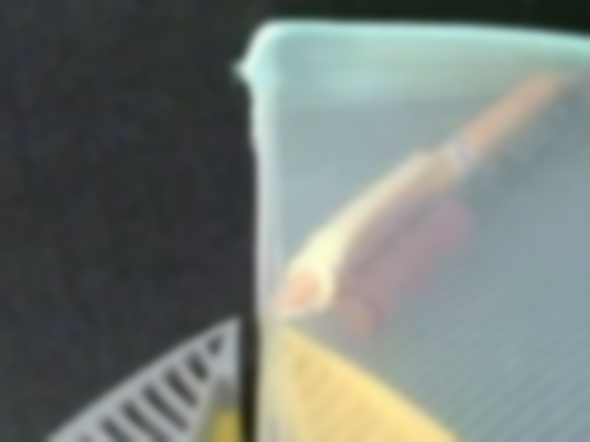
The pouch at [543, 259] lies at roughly 22.0 centimetres from the camera.
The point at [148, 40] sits 25.1 centimetres from the camera.
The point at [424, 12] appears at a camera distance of 24.9 centimetres.
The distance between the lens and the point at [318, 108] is 23.7 centimetres.
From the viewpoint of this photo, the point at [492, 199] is 23.1 centimetres away.
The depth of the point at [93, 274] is 26.3 centimetres.
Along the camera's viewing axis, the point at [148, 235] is 26.1 centimetres out.
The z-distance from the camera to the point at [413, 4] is 24.9 centimetres.
